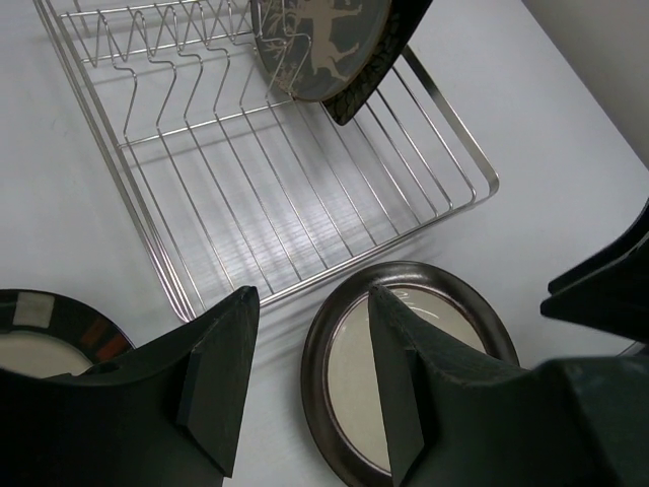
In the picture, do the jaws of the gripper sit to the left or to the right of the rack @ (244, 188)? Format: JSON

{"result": "right"}

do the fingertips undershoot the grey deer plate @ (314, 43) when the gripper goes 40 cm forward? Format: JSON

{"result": false}

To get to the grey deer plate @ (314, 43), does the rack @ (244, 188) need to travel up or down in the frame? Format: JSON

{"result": "up"}

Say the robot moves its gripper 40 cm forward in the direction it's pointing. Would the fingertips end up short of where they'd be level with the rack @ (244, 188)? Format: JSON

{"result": false}

